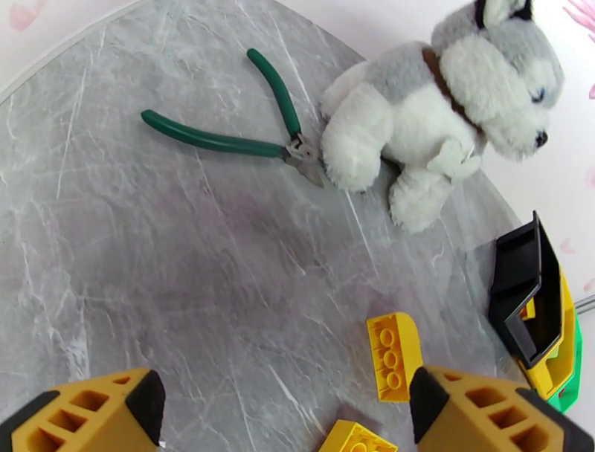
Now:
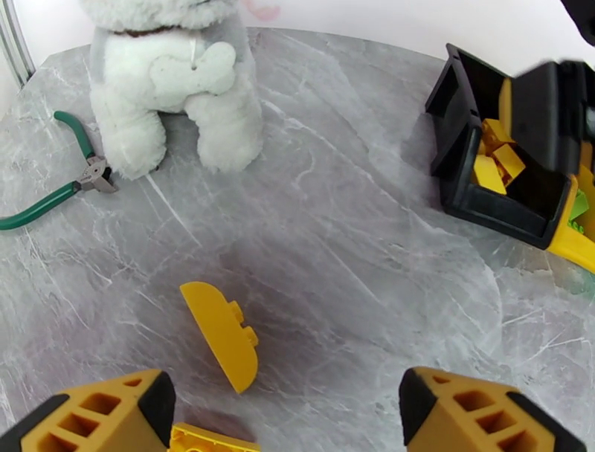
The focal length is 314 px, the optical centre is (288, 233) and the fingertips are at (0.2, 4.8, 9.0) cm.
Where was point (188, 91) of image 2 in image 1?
[445, 171]
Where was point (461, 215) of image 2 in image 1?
[503, 329]
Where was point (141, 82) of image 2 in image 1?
[427, 139]
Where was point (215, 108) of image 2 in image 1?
[438, 187]
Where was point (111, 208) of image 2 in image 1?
[312, 200]
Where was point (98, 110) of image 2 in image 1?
[361, 114]
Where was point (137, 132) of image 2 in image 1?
[371, 156]
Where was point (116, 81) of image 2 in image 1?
[409, 117]
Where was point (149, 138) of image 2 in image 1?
[375, 167]
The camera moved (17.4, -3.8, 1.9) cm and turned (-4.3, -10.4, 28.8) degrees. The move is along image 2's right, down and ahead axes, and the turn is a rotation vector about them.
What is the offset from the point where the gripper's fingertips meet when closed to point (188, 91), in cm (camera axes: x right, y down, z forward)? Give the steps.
Same point in image 1: (445, 171)
Lens distortion: too large to triangulate
Depth ≈ 16.4 cm
Right of the camera ≈ -5.9 cm
Down from the camera ≈ -8.4 cm
From the fingertips = (right, down, depth) − fingertips = (-5.9, -8.4, 16.4) − (0.2, 4.8, 9.0) = (-6.1, -13.2, 7.4) cm
Would the fingertips close on that exact spot? no
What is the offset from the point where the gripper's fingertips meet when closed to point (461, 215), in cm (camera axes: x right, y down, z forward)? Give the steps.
Same point in image 1: (503, 329)
Lens distortion: too large to triangulate
Depth ≈ 20.2 cm
Right of the camera ≈ 12.6 cm
Down from the camera ≈ -1.3 cm
From the fingertips = (right, down, depth) − fingertips = (12.6, -1.3, 20.2) − (0.2, 4.8, 9.0) = (12.4, -6.1, 11.2) cm
Would the fingertips close on that exact spot? no
